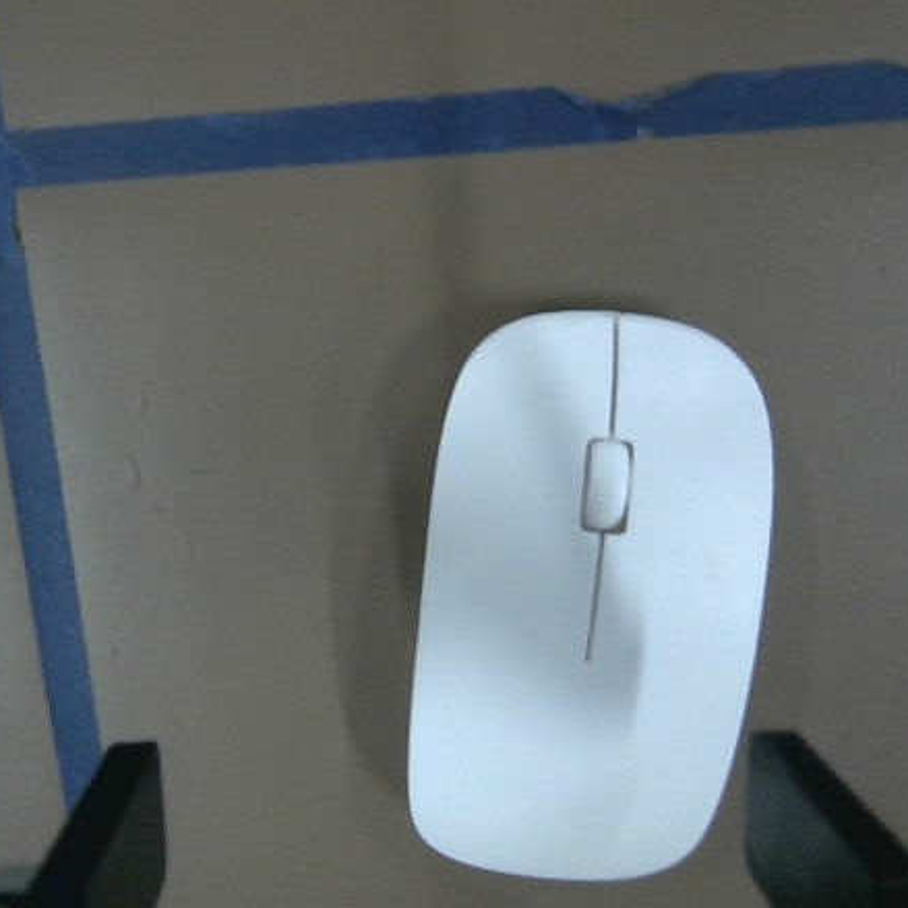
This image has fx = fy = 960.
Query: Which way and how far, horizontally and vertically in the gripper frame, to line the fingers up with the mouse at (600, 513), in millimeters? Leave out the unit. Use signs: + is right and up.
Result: (26, 40)
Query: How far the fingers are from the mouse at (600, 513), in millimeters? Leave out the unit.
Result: 48
